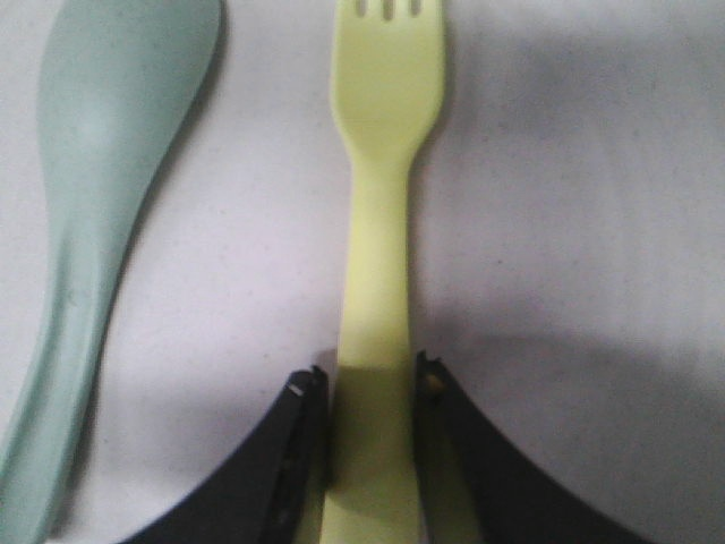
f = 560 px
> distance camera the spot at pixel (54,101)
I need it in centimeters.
13 cm.
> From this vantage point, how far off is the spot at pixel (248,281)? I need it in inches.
5 in.
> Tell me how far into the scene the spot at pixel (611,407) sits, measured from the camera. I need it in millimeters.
135 mm.
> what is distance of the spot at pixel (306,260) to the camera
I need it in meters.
0.14 m.
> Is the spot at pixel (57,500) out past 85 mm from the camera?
Yes.
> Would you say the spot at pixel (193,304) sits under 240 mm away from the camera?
Yes.
